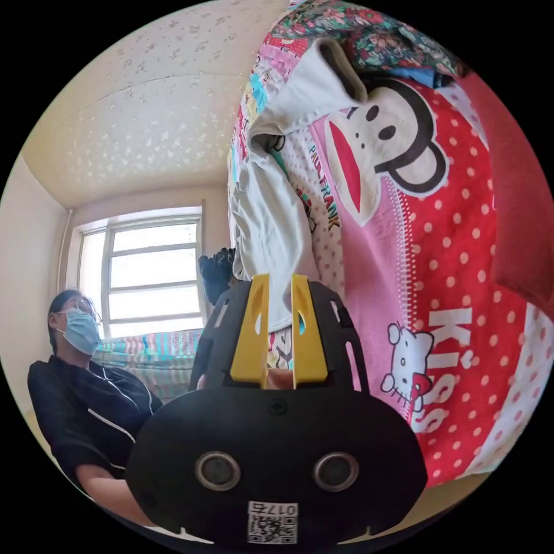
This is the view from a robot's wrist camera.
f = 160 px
estimated depth of the spot at (315, 171) ... 0.25 metres.
the spot at (139, 322) depth value ... 1.57 metres.
the spot at (153, 318) depth from viewpoint ... 1.63 metres.
camera-to-spot at (183, 229) distance ... 1.91 metres.
the spot at (385, 212) camera depth ... 0.14 metres.
distance camera to the spot at (187, 290) ... 1.84 metres.
